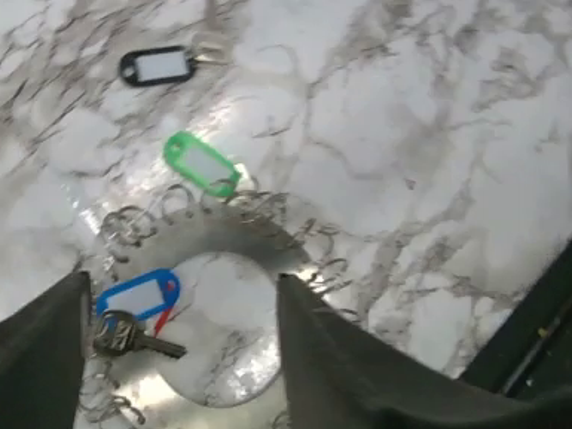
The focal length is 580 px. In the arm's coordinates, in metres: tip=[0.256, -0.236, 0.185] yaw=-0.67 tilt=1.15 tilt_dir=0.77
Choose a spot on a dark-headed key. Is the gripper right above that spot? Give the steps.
Dark-headed key: at (122, 334)
Going straight down, the gripper lands at: (110, 327)
Error right in the picture ≈ 0.006 m
Error up in the picture ≈ -0.003 m
Picture right, in the arm's axes = (cos(yaw), sin(yaw)) = (cos(-0.67), sin(-0.67)) = (0.784, -0.621)
Picture up, in the arm's axes = (-sin(yaw), cos(yaw)) = (0.621, 0.784)
Move = error right × picture right + error up × picture up = 0.006 × (0.784, -0.621) + (-0.003) × (0.621, 0.784) = (0.003, -0.006) m
Target = tip + move = (0.256, -0.236) + (0.003, -0.006) = (0.259, -0.242) m
Length of the move = √(0.003² + (-0.006)²) = 0.007 m
Lined up (within 0.02 m)? 0.007 < 0.02, so yes
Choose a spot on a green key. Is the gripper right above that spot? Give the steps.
Green key: at (195, 159)
Going straight down, the gripper lands at: (110, 327)
Error right in the picture ≈ 0.046 m
Error up in the picture ≈ 0.099 m
Picture right, in the arm's axes = (cos(yaw), sin(yaw)) = (cos(-0.67), sin(-0.67)) = (0.784, -0.621)
Picture up, in the arm's axes = (-sin(yaw), cos(yaw)) = (0.621, 0.784)
Move = error right × picture right + error up × picture up = 0.046 × (0.784, -0.621) + 0.099 × (0.621, 0.784) = (0.098, 0.049) m
Target = tip + move = (0.256, -0.236) + (0.098, 0.049) = (0.354, -0.187) m
Length of the move = √(0.098² + 0.049²) = 0.110 m
Lined up (within 0.02 m)? 0.110 ≥ 0.02, so no
